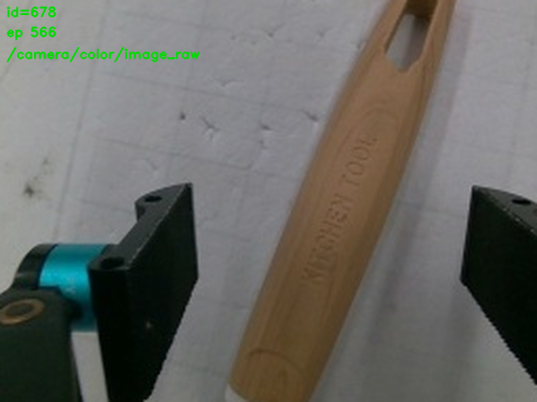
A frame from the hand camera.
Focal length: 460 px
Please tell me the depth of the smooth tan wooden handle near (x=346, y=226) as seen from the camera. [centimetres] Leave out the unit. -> 11.2
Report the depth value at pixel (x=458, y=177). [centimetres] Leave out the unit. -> 12.6
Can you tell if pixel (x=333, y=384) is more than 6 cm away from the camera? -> Yep
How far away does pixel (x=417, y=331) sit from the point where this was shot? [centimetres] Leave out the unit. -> 12.6
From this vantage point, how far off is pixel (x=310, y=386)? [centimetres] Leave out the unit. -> 11.4
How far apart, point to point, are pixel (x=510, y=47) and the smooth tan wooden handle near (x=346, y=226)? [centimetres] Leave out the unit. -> 7.1
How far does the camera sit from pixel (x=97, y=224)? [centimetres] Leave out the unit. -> 13.9
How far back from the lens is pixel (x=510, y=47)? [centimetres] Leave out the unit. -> 12.5
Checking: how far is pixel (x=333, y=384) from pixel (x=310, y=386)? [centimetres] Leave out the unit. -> 1.8
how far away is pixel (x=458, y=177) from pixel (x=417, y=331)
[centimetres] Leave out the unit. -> 4.4
